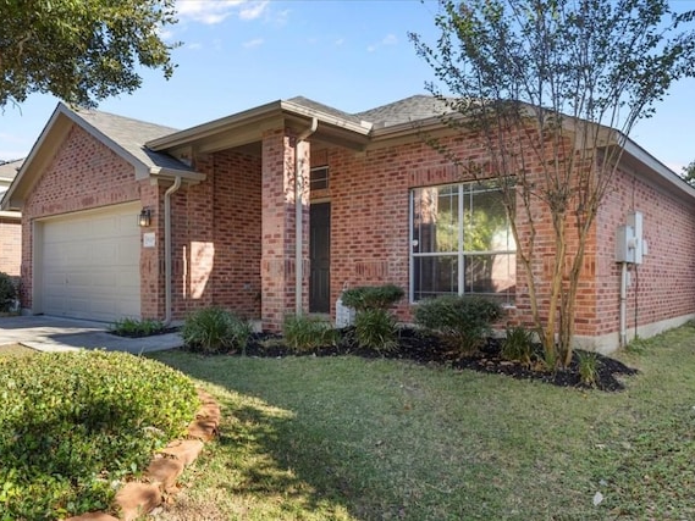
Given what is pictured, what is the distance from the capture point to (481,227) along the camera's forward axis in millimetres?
7607

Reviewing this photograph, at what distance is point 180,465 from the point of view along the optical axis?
115 inches

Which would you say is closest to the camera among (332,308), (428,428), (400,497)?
(400,497)

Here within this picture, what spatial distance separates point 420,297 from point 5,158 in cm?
3272

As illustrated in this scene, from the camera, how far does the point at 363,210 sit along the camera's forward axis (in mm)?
8847

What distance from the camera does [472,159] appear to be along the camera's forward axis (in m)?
7.48

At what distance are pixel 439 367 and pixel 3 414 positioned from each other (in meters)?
4.15

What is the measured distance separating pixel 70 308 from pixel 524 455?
37.2ft

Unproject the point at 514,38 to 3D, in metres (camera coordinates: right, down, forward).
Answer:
(1.84, -2.45, 5.60)

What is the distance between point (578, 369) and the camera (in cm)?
559

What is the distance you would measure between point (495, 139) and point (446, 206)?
4.41 ft

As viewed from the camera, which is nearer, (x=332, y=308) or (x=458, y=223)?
(x=458, y=223)

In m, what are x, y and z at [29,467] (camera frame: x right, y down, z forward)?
(-1.50, 0.98, 2.49)

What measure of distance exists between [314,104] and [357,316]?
10.9 ft

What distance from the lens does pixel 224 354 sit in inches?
266

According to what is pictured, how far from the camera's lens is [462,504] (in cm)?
290

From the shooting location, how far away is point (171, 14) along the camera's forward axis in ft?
23.8

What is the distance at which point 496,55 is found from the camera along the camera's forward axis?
5649 millimetres

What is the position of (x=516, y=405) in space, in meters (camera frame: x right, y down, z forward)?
(1.50, 1.29, 4.52)

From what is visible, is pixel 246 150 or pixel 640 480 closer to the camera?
pixel 640 480

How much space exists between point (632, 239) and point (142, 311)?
8.22 meters

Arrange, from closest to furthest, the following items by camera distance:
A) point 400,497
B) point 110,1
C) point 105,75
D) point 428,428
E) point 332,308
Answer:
point 400,497
point 428,428
point 110,1
point 105,75
point 332,308
